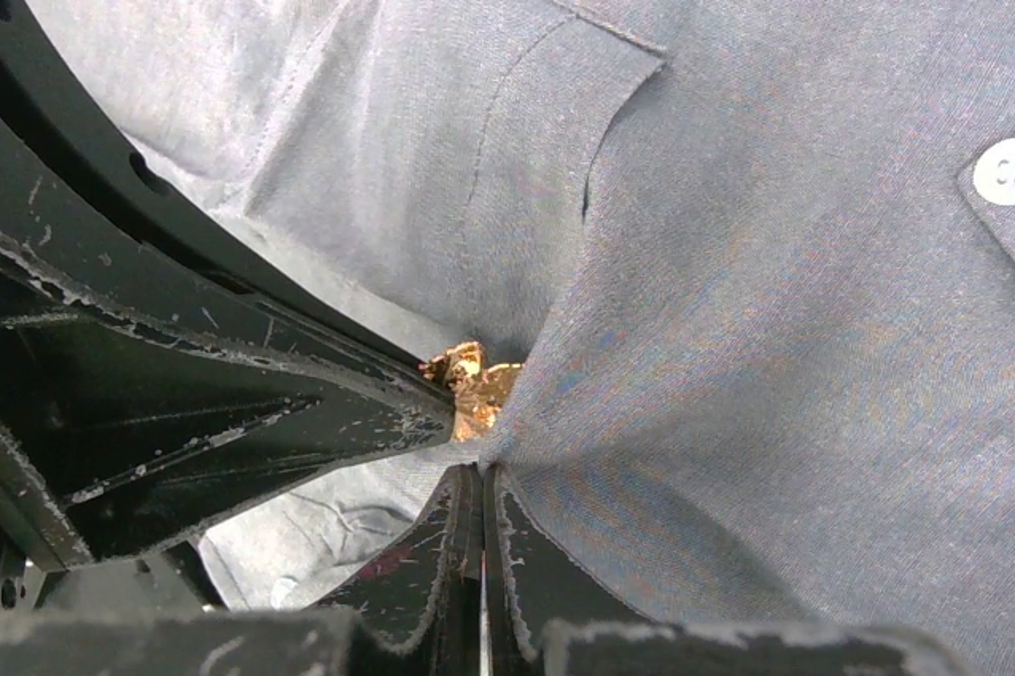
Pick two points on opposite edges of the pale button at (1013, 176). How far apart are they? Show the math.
Real span ~ 1.3 cm
Opposite edges: (1013, 139), (1013, 205)
Span in the image = 205 - 139 = 66 px
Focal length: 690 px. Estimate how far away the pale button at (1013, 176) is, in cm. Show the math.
Distance from the camera = focal length * real span / span in the image = 690 * 1.3 / 66 = 13.6 cm
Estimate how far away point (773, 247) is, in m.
0.148
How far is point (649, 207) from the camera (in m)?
0.152
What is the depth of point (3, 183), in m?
0.085
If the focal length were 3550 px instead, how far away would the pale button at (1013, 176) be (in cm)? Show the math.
Distance from the camera = focal length * real span / span in the image = 3550 * 1.3 / 66 = 69.9 cm
